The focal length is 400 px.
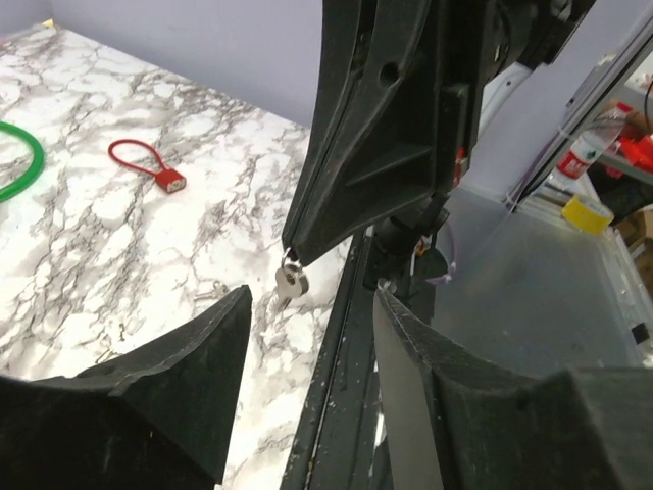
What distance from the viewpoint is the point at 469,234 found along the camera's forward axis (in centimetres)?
75.5

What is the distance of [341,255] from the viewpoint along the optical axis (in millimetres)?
618

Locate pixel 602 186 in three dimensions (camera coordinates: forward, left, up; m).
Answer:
(1.358, -0.938, 0.218)

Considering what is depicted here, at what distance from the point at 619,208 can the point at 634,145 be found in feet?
1.02

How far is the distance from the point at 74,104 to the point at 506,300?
31.13 inches

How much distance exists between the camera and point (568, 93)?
28.62 inches

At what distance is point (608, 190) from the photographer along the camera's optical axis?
4.493ft

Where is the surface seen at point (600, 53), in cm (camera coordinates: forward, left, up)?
(67.8, -46.5, 33.6)

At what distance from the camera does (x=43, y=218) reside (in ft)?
1.64

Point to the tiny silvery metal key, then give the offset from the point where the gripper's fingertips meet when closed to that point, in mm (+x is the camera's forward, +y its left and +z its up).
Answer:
(291, 279), offset (23, 10, 6)

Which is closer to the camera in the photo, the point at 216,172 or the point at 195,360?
the point at 195,360

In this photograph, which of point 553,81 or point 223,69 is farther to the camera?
point 223,69

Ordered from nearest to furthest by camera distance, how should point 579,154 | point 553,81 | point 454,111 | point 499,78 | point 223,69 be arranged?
point 454,111 → point 499,78 → point 553,81 → point 223,69 → point 579,154

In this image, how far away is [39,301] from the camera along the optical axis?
1.412ft

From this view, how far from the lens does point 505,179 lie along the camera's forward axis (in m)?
0.86

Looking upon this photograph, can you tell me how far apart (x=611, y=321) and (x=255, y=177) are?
682mm

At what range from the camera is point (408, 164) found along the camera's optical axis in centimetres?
19.1

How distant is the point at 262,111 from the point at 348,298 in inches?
18.29
